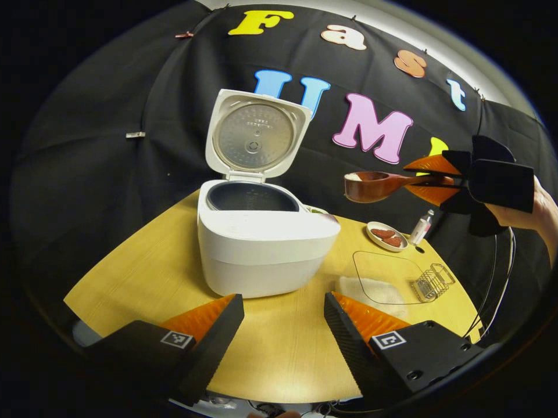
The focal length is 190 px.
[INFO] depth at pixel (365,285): 382 mm
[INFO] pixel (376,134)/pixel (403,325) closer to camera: pixel (403,325)
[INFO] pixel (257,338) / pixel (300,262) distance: 170 mm
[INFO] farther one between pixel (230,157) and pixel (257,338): pixel (230,157)
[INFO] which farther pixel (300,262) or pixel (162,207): pixel (162,207)
